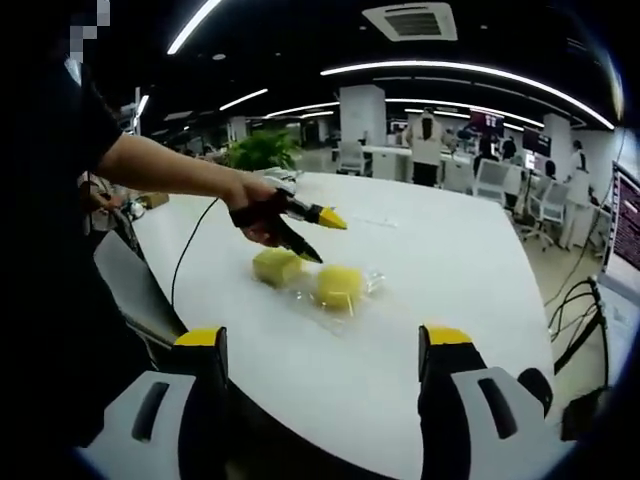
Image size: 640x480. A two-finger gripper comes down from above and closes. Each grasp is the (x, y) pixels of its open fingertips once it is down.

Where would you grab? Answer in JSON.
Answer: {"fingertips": [[314, 291], [365, 290]]}

